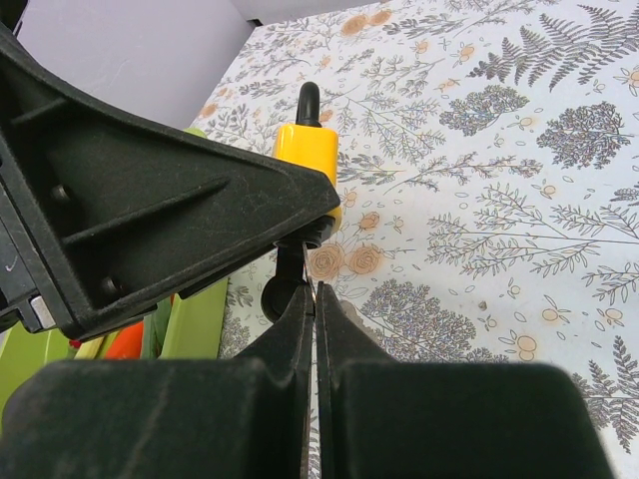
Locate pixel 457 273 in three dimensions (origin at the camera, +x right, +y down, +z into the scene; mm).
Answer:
(104, 23, 295)

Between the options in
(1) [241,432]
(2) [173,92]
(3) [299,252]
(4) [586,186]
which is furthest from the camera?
(2) [173,92]

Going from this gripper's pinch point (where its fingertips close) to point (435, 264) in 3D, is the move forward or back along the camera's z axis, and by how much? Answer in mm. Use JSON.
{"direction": "forward", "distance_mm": 158}

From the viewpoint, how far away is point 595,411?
218 millimetres

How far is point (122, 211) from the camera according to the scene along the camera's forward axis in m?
0.116

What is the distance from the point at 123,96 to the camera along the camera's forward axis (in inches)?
23.60

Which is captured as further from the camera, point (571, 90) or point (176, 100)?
point (176, 100)

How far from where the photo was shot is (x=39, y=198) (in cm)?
10.2

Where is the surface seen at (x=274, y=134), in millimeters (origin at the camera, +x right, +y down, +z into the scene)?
(-59, -141, 504)

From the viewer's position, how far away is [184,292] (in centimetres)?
17.1

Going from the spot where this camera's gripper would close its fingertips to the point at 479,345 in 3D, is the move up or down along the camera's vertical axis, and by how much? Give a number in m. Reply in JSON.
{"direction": "down", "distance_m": 0.050}

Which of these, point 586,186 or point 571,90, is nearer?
point 586,186

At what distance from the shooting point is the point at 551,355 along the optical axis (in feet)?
0.790

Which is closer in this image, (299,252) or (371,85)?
(299,252)

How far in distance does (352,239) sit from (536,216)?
150 millimetres

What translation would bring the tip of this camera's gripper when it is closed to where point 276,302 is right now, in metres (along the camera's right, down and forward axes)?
(-0.017, 0.005, 0.015)

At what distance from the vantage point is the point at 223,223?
0.121 meters

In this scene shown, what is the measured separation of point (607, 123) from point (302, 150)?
0.901 feet

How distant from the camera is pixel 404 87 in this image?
1.383 feet

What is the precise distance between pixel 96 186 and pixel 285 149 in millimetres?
61

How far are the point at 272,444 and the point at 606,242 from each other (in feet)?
0.932

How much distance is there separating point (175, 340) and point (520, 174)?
30.0 centimetres

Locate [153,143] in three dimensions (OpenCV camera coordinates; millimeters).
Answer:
(-51, -31, 119)

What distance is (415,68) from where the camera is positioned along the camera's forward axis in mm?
427

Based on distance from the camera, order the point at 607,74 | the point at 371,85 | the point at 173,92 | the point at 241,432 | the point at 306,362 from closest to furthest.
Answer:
the point at 241,432, the point at 306,362, the point at 607,74, the point at 371,85, the point at 173,92

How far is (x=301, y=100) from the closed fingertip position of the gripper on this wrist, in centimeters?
7.6
